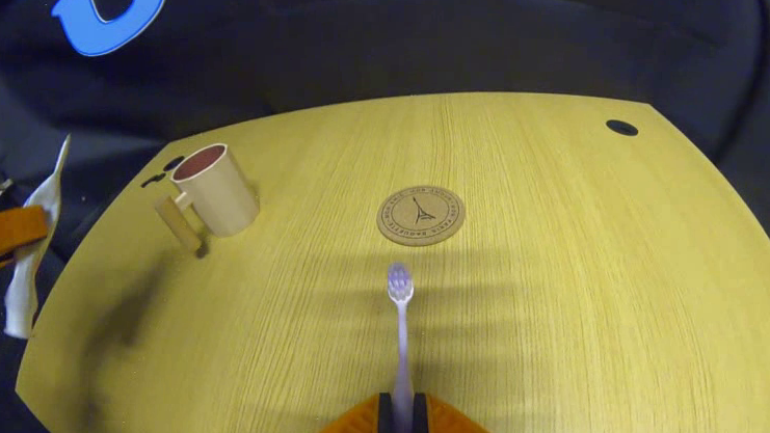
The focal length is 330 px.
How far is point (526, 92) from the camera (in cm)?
50.5
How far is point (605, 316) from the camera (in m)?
0.22
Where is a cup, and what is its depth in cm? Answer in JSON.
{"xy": [219, 189], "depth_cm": 32.3}
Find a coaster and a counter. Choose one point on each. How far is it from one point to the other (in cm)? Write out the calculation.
Coaster: at (421, 215), depth ≈ 33.5 cm
Counter: at (606, 288), depth ≈ 24.0 cm
Difference across the image ≈ 17.0 cm
Depth difference = 33.5 − 24.0 = 9.5 cm
Distance = √(difference across the image² + depth difference²) = √(17.0² + 9.5²) = 19.5 cm
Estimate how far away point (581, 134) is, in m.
0.40
